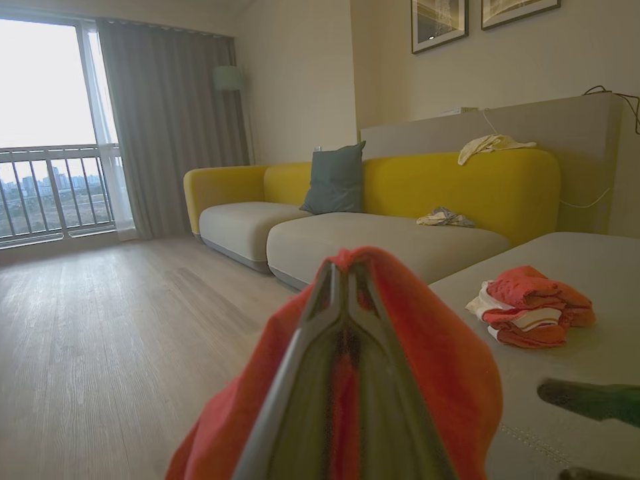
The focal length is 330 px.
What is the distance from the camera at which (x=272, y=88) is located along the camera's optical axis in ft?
10.091

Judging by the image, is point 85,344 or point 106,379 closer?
point 106,379

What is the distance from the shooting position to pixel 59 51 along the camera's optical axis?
9.092 feet

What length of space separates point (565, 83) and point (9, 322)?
294.2 centimetres

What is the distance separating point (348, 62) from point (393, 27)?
39.9 cm

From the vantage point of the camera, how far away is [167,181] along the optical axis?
329.7 cm

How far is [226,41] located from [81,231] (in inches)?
90.04

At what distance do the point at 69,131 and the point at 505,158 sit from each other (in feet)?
11.121

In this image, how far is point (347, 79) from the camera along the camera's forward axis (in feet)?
7.464

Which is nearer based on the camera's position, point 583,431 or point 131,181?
point 583,431

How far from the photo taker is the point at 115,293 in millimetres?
1944

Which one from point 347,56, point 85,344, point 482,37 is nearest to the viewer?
point 85,344

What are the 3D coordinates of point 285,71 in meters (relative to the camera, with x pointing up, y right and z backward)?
(1.477, -0.307, -2.854)

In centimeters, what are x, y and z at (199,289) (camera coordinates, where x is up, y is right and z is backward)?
(-27.1, -65.3, -186.8)

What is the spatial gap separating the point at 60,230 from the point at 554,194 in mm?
3672

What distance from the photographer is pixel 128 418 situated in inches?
37.77

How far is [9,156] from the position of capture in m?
2.722

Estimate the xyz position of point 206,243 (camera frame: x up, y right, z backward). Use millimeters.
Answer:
(-29, -920, -2775)

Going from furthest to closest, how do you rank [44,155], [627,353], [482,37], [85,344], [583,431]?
[44,155], [482,37], [85,344], [627,353], [583,431]

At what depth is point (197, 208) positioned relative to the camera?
274.0cm

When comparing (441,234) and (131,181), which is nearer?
(441,234)

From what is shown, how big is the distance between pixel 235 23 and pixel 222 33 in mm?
190

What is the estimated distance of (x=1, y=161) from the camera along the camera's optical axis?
8.862 feet
